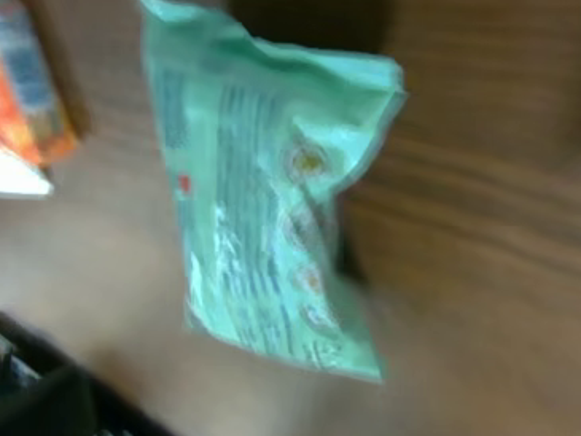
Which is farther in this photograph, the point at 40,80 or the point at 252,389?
the point at 252,389

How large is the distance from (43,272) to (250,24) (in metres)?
0.37

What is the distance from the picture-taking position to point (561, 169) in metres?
0.12

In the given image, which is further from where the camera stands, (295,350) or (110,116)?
(110,116)

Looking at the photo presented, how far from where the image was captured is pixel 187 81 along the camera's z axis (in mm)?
136

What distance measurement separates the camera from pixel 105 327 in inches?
16.91

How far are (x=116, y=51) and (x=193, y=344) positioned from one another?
0.623 ft

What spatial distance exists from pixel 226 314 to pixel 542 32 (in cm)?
11.5

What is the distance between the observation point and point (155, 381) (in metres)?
0.43

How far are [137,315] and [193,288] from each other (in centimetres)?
22.1

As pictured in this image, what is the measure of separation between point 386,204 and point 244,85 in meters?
0.06

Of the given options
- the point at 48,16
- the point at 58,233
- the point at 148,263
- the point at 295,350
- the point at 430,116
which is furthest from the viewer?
the point at 58,233

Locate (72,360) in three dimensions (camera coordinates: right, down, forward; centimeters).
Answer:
(-23.3, 15.3, 58.2)

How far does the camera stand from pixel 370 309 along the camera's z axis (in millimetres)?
195

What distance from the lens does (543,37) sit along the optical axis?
10.4cm

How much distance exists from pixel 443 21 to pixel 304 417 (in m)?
0.23

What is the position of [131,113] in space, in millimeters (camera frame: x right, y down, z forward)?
(-68, -45, 228)

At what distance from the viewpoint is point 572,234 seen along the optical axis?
124mm

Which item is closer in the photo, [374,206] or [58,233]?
[374,206]

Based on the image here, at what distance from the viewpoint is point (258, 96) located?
0.402 ft

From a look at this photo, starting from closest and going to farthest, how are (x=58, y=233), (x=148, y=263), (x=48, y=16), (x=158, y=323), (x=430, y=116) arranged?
(x=430, y=116) < (x=48, y=16) < (x=148, y=263) < (x=158, y=323) < (x=58, y=233)

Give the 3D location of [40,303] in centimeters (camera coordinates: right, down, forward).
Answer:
(-24.0, 8.2, 52.4)

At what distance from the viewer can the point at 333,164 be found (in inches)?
4.80
